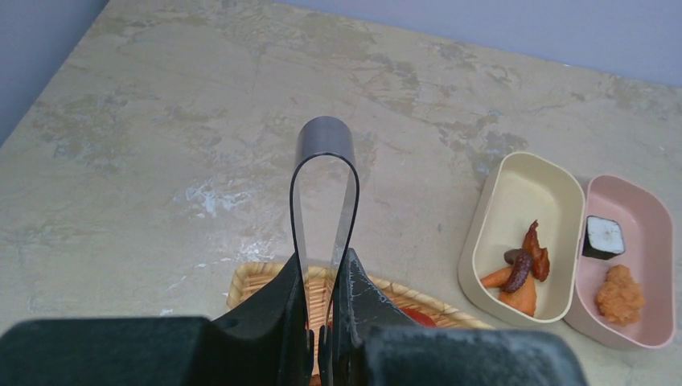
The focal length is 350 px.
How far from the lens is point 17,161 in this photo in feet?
1.159

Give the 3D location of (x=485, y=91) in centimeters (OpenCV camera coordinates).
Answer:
(20.2, -15.3, 50.1)

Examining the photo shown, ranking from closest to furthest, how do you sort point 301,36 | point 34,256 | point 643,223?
point 34,256
point 643,223
point 301,36

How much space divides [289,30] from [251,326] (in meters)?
0.511

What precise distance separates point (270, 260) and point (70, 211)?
203mm

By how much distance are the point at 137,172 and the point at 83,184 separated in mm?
52

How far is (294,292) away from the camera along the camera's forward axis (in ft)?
0.316

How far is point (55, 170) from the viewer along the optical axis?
1.161 feet

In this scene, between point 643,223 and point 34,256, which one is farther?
point 643,223

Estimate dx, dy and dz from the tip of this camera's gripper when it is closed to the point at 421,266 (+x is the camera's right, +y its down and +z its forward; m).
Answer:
(0.087, 0.050, 0.215)

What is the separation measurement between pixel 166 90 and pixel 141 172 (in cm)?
11.7

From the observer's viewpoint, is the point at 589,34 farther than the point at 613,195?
Yes

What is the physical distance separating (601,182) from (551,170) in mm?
65

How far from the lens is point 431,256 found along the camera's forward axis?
1.216 ft

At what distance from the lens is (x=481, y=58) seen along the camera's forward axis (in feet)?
1.747

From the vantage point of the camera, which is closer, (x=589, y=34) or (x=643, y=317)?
(x=643, y=317)

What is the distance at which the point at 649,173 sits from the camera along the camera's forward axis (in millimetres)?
474

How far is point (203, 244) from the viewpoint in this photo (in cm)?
34.1

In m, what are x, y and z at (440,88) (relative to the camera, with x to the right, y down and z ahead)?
(0.134, -0.152, 0.490)

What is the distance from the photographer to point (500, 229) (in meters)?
0.393

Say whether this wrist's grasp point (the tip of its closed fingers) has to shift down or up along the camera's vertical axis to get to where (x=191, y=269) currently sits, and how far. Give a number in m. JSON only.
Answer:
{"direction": "down", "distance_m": 0.046}

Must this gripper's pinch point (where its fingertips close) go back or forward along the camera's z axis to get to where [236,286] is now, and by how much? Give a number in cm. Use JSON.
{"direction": "forward", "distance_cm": 14.0}

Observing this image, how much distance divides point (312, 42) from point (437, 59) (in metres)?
0.187

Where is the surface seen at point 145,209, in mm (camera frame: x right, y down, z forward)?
(-204, 14, 349)

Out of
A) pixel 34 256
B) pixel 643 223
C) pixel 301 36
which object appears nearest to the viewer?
pixel 34 256

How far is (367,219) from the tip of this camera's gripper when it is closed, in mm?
234

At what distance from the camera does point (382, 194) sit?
0.397 meters
